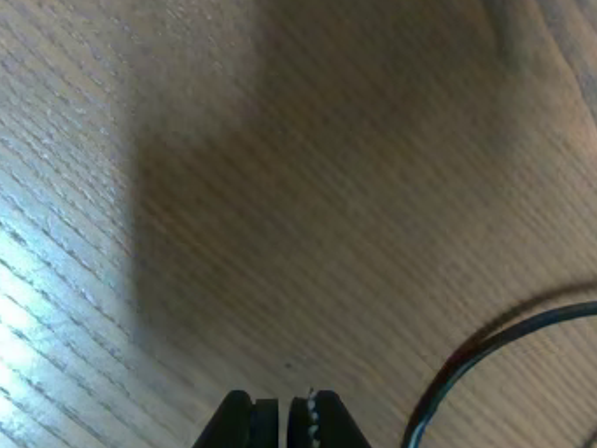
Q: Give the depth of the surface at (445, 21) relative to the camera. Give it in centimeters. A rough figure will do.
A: Its depth is about 17 cm.
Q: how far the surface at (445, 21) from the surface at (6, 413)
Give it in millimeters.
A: It comes to 162 mm.
